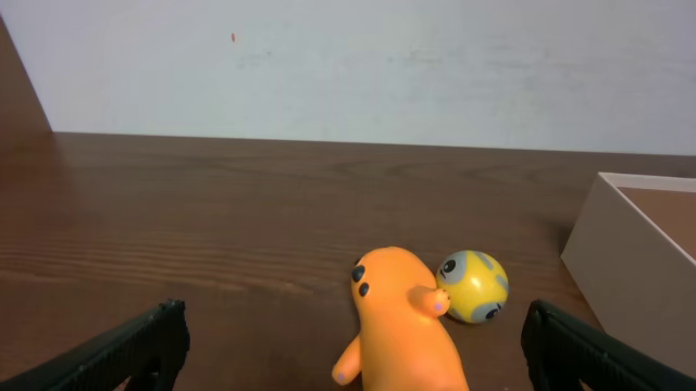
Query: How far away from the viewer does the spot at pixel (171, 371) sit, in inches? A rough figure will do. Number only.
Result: 3
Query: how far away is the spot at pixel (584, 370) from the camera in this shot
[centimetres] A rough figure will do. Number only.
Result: 7
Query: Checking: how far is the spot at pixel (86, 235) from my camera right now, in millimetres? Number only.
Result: 375
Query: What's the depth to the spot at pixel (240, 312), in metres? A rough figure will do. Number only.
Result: 0.30
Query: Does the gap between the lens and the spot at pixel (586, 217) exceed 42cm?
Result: no
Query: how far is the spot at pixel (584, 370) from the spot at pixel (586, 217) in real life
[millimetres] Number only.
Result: 315
